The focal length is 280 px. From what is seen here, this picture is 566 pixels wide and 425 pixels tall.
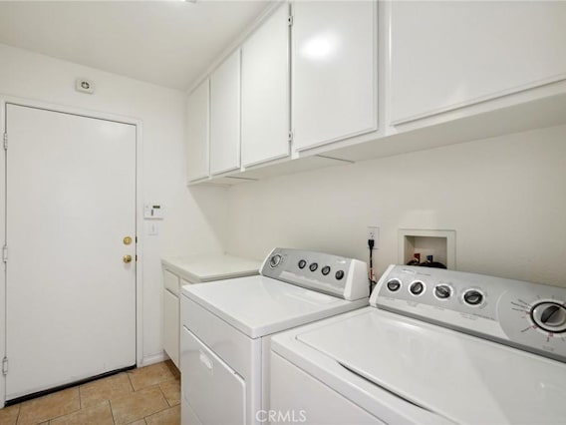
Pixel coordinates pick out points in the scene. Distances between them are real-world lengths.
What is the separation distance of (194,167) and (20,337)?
1.73 meters

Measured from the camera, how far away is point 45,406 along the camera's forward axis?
6.03 feet

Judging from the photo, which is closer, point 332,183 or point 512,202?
point 512,202

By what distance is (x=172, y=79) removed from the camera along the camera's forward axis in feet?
7.86

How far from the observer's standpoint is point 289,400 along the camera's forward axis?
84 centimetres

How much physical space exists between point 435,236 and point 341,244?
0.53 metres

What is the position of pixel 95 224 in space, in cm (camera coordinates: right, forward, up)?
(-148, 217, -10)

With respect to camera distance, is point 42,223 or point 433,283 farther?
point 42,223

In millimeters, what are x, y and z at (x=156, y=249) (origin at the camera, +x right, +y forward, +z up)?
(-1110, 2450, -328)

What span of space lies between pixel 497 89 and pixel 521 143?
38 centimetres

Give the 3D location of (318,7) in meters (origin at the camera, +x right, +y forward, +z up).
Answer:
(0.15, 1.27, 0.91)

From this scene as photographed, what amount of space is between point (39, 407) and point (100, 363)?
41 centimetres

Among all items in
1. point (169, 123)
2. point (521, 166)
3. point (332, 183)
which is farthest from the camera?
point (169, 123)

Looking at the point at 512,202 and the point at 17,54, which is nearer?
the point at 512,202

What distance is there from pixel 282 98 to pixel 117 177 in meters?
1.60

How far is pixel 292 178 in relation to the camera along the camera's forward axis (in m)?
2.02

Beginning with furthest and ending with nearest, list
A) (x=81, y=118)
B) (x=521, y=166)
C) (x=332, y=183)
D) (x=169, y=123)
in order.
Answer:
(x=169, y=123) → (x=81, y=118) → (x=332, y=183) → (x=521, y=166)

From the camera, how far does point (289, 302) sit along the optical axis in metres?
1.23

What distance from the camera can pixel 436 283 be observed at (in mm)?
1070

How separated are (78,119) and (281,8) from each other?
67.9 inches

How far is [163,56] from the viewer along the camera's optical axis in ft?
6.70

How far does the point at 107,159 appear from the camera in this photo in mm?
2231

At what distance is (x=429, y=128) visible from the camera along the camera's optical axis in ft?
3.23
